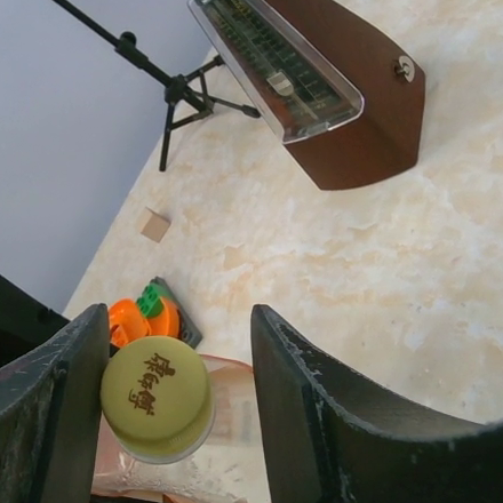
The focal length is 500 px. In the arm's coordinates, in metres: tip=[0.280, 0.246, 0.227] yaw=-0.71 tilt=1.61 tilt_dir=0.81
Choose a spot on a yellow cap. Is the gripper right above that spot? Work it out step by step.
Yellow cap: at (156, 385)
Spot straight below the gripper: (481, 479)
Gap right in the picture ≈ -0.001 m
Gap up in the picture ≈ -0.025 m, after correcting for the viewing angle (in raw pixels, the point is above the landing spot)
Picture right, in the arm's axes = (cos(yaw), sin(yaw)) = (cos(-0.71), sin(-0.71)) = (0.758, -0.652)
Picture up, in the arm's axes = (-sin(yaw), cos(yaw)) = (0.652, 0.758)
Move = gap right × picture right + gap up × picture up = -0.001 × (0.758, -0.652) + (-0.025) × (0.652, 0.758) = (-0.017, -0.018) m
New position = tip + move = (0.280, 0.246) + (-0.017, -0.018) = (0.263, 0.228) m
Length of the move = √((-0.017)² + (-0.018)²) = 0.025 m
Lined up (within 0.02 m)? 0.025 ≥ 0.02, so no
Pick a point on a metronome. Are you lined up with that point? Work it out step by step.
Metronome: at (334, 84)
Spot straight below the gripper: (481, 479)
Gap right in the picture ≈ 0.036 m, after correcting for the viewing angle (in raw pixels, the point is left of the landing spot)
Gap up in the picture ≈ 0.234 m
Picture right, in the arm's axes = (cos(yaw), sin(yaw)) = (cos(-0.71), sin(-0.71)) = (0.758, -0.652)
Picture up, in the arm's axes = (-sin(yaw), cos(yaw)) = (0.652, 0.758)
Move = gap right × picture right + gap up × picture up = 0.036 × (0.758, -0.652) + 0.234 × (0.652, 0.758) = (0.180, 0.154) m
New position = tip + move = (0.280, 0.246) + (0.180, 0.154) = (0.460, 0.400) m
Length of the move = √(0.180² + 0.154²) = 0.237 m
Lined up (within 0.02 m)? 0.237 ≥ 0.02, so no
